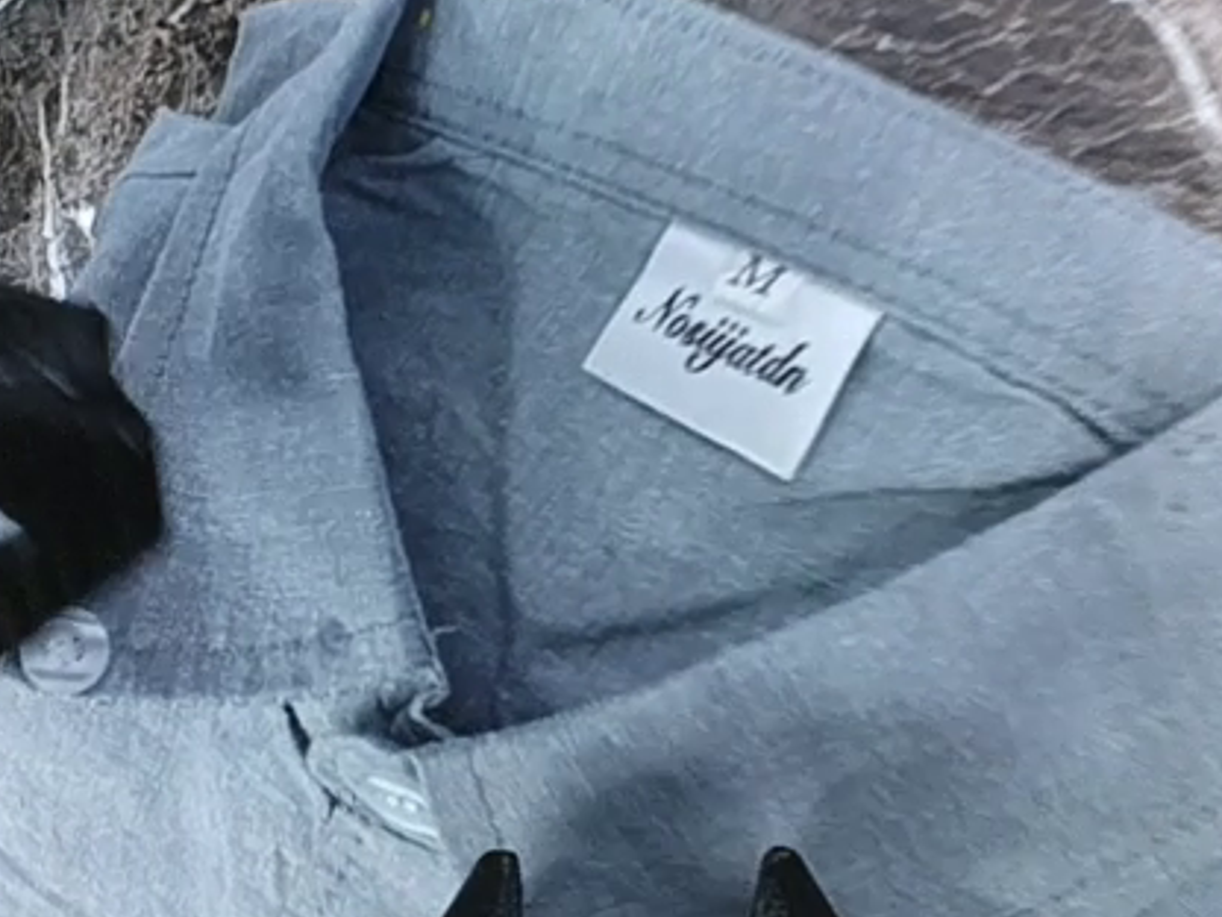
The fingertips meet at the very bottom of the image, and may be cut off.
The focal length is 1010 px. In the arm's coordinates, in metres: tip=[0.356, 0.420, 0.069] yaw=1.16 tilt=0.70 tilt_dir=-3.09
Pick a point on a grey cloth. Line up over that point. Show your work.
Grey cloth: pixel (1161, 700)
Where the gripper would land: (655, 877)
Gap right in the image ≈ 0.053 m
Gap up in the image ≈ 0.018 m
Image right, in the arm's axes = (cos(yaw), sin(yaw)) = (cos(1.16), sin(1.16)) = (0.399, 0.917)
Image up, in the arm's axes = (-sin(yaw), cos(yaw)) = (-0.917, 0.399)
Move = gap right * image right + gap up * image up = 0.053 * (0.399, 0.917) + 0.018 * (-0.917, 0.399) = (0.005, 0.056) m
Goal = tip + move = (0.356, 0.420) + (0.005, 0.056) = (0.361, 0.476) m
Length of the move = sqrt(0.005^2 + 0.056^2) = 0.056 m
Lined up already (within 0.02 m)? 0.056 >= 0.02, so no
